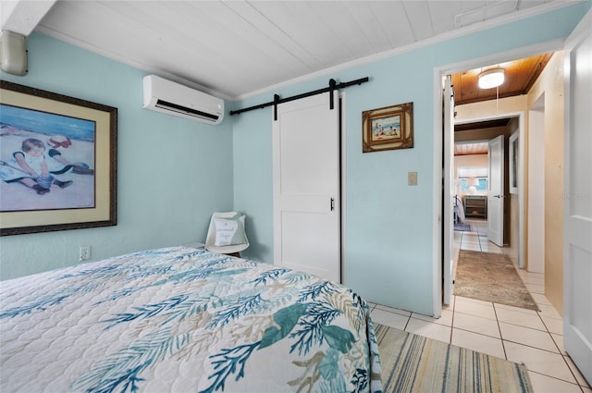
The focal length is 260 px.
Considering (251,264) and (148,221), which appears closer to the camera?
(251,264)

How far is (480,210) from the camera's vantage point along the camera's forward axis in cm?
888

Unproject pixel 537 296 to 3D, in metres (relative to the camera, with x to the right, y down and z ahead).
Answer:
(2.45, 1.01, 2.63)

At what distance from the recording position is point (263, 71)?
277cm

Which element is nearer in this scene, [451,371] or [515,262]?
[451,371]

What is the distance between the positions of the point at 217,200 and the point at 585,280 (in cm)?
329

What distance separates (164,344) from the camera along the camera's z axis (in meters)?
0.71

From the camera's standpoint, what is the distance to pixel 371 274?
253cm

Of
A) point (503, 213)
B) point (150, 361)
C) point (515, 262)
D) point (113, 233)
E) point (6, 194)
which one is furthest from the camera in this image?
point (503, 213)

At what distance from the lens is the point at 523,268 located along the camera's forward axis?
3492 millimetres

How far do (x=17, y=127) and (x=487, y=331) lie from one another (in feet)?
12.5

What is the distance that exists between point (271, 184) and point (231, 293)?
7.27ft

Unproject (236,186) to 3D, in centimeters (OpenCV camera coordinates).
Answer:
(-82, -14, 355)

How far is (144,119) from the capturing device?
2598 millimetres

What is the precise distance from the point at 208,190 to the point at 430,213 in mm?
2465

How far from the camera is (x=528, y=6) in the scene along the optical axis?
1788 mm

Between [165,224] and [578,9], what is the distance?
12.4ft

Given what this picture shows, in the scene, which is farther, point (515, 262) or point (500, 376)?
point (515, 262)

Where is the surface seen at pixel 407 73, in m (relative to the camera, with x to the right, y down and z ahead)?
(0.99, -1.10, 2.31)

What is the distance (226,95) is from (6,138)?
85.4 inches

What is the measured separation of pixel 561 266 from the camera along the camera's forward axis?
2238 millimetres

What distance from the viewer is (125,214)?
2449 mm

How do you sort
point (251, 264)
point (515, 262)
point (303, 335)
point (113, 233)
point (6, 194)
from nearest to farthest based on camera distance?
1. point (303, 335)
2. point (251, 264)
3. point (6, 194)
4. point (113, 233)
5. point (515, 262)
